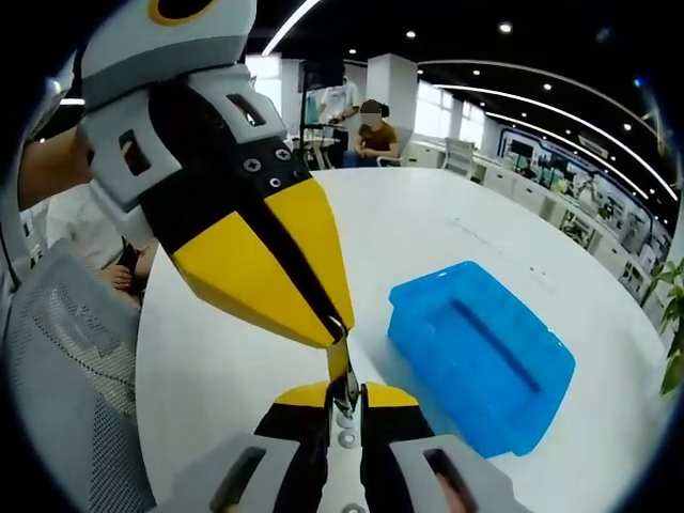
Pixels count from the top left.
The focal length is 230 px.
> From the camera's point of view, is the tweezers seen at (343, 369) more than 150 millimetres away? Write 1 for yes and 0 for no.
0
> How far off is the spot at (342, 452) from whoever took this picture (millimeters)?
121 millimetres
> depth check: the spot at (191, 401) beyond the spot at (264, 191)? Write 1 for yes and 0 for no.
1
> Please tell me whether the spot at (428, 221) or the spot at (478, 102) is farther from the camera.
the spot at (478, 102)
> The spot at (280, 382) — depth (millimeters)?
164 millimetres
> Depth to the spot at (322, 152), please. Use millimeters.
2005 millimetres
